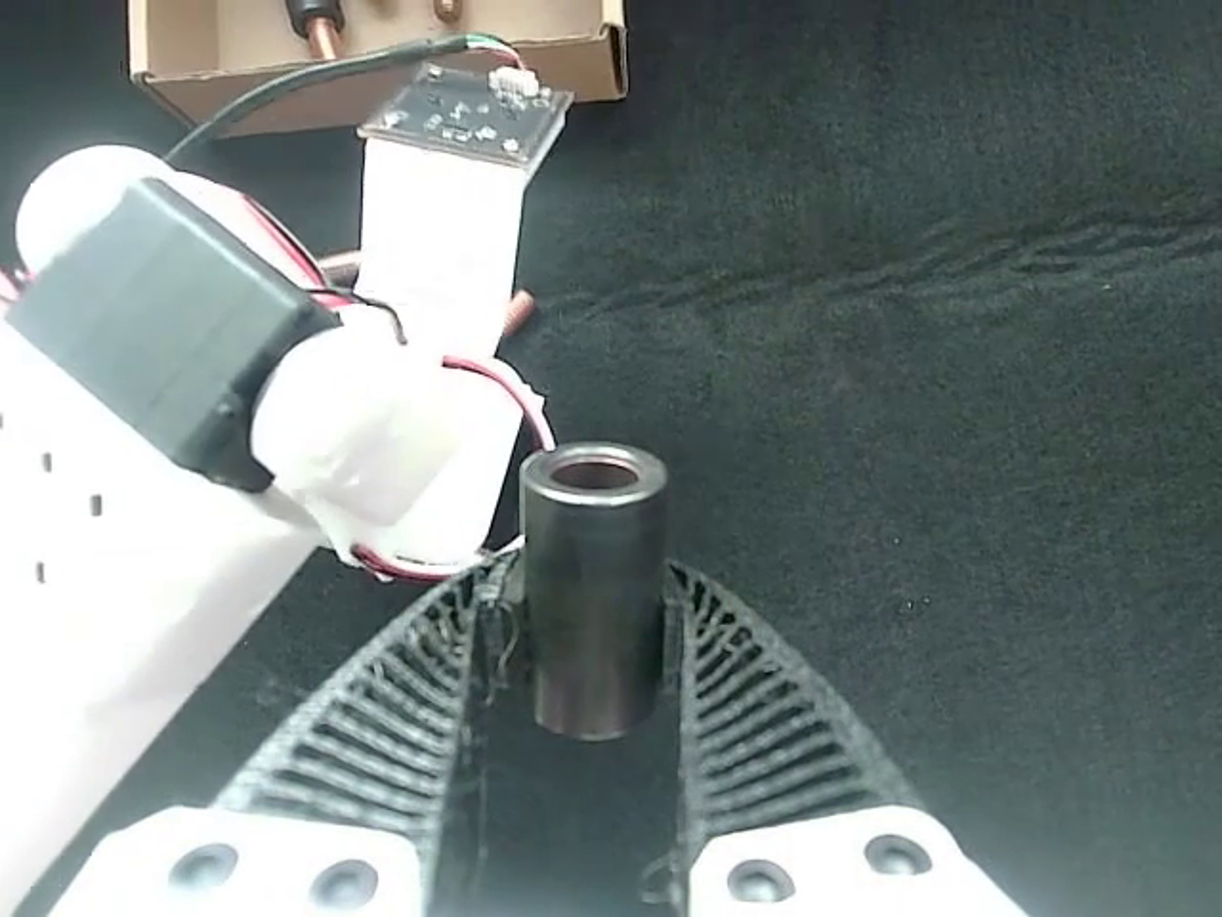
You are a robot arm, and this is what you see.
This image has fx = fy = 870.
Quick question, how long is the dark sleeve at column 594, row 554? No need to be exact.
4 cm
What's the grasp width for the dark sleeve at column 594, row 554? No need to be exact.
2 cm
